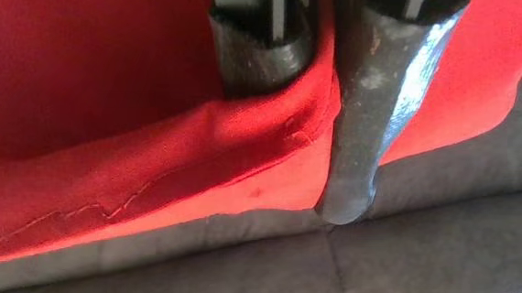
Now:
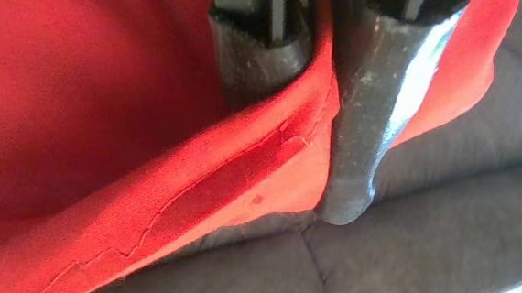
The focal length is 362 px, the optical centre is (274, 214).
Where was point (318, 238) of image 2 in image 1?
[340, 240]
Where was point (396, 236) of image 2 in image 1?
[407, 247]
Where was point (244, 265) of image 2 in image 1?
[276, 259]
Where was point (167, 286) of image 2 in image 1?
[214, 270]
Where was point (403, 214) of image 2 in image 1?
[417, 228]
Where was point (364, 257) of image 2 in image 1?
[377, 262]
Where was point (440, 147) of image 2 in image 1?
[462, 169]
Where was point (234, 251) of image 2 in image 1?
[270, 245]
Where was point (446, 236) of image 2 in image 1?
[452, 251]
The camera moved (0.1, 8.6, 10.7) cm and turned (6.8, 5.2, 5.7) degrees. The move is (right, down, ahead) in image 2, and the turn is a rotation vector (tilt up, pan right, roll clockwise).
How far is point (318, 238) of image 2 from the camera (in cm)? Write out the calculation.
Match in image 1: (340, 240)
Lens distortion: small
Without the rotation = (340, 240) rotated by (-6.8, -5.2, -5.7) degrees = (312, 278)
Disparity in y = 278 - 238 = 40 px
Pixels from centre = 278 - 214 = 64 px
Depth = (focal length · move down - pixels from centre · move ahead) / disparity = (362 · 8.6 - 64 · 10.7) / 40 = (3113.2 - 684.8) / 40 = 2428.4 / 40 = 60.7 cm
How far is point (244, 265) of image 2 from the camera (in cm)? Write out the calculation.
Match in image 1: (276, 259)
Lens distortion: small
Without the rotation = (276, 259) rotated by (-6.8, -5.2, -5.7) degrees = (250, 305)
Disparity in y = 305 - 265 = 40 px
Pixels from centre = 305 - 214 = 91 px
Depth = (focal length · move down - pixels from centre · move ahead) / disparity = (362 · 8.6 - 91 · 10.7) / 40 = (3113.2 - 973.7) / 40 = 2139.5 / 40 = 53.5 cm
